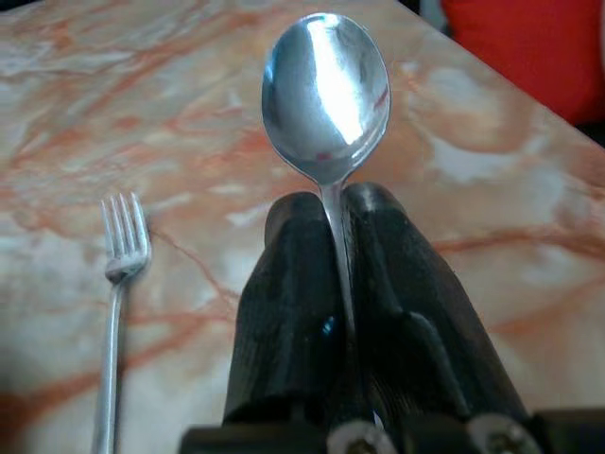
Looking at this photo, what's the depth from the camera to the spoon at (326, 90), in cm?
10.7
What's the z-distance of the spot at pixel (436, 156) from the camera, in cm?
21.2
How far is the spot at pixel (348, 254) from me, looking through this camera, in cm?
7.6
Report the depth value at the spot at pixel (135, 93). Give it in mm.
352
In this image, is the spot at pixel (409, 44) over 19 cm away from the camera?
Yes
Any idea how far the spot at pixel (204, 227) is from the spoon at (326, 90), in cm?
12.8
